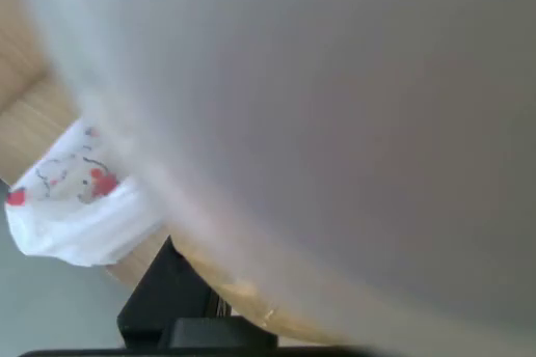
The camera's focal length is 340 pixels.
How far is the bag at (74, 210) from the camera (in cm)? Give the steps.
Physical size ≈ 16.8 cm
Endpoints: (37, 163), (114, 262)
Apparent size = √((114 − 37)² + (262 − 163)²) = 125 px
Depth = focal length × physical size ÷ apparent size = 340 × 16.8 ÷ 125 = 45.7 cm
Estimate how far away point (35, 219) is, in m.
0.439
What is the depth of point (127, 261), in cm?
46.7
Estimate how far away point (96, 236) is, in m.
0.424
